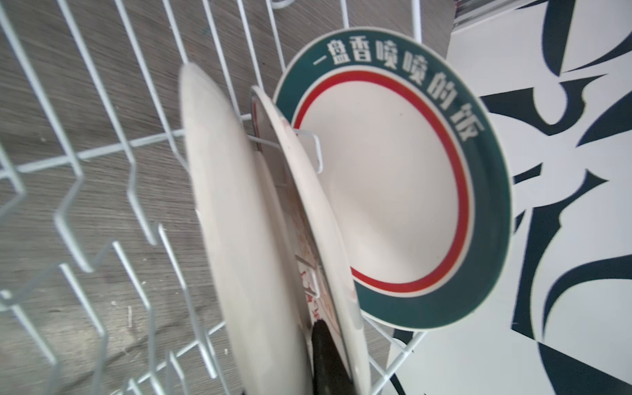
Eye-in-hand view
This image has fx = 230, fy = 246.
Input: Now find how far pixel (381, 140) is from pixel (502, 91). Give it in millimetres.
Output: Just about 378 millimetres.
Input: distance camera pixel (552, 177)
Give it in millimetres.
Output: That's 336 millimetres.
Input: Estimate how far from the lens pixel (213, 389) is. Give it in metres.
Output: 0.215 metres.
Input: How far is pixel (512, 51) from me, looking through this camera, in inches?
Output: 15.1 inches or so.
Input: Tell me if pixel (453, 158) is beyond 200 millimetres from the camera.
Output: No
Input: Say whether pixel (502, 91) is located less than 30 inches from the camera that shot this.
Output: Yes
